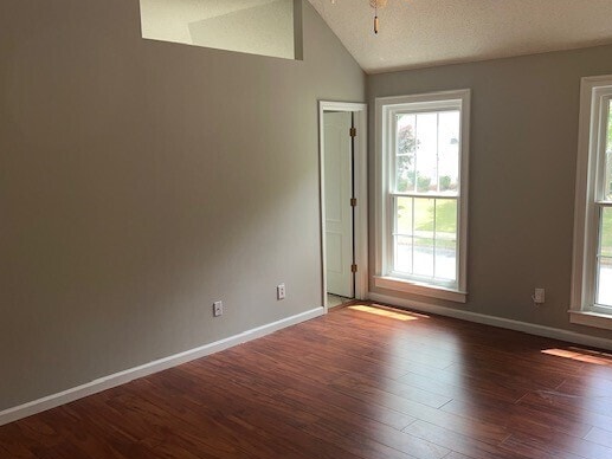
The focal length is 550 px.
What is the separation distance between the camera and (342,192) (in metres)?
5.55

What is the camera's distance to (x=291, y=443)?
2936 millimetres

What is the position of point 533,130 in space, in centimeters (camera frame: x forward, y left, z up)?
(432, -179, 78)

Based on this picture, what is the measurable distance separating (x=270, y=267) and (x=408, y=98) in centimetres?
199

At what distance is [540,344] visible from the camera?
426cm

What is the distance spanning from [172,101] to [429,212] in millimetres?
2547

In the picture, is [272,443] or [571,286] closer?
[272,443]

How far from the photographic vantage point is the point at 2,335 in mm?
3187

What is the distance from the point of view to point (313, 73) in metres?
4.81

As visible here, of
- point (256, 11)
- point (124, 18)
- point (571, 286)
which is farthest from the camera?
point (256, 11)

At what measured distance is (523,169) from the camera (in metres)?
4.40

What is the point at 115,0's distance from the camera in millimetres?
3506

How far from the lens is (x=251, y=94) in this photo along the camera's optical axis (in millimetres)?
4337

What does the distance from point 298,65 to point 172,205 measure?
1.68m

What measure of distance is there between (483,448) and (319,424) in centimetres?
90

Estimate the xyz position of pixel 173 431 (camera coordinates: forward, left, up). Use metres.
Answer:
(3.10, 0.74, -1.13)

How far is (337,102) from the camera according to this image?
5056 millimetres

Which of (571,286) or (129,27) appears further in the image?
(571,286)

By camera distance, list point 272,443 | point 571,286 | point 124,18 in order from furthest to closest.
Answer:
point 571,286 > point 124,18 > point 272,443

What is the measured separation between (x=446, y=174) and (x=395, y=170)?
58 centimetres

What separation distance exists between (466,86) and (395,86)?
0.72 meters

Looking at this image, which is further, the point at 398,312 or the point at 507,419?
the point at 398,312

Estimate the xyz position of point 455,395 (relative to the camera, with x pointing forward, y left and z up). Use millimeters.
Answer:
(3430, -936, -1043)
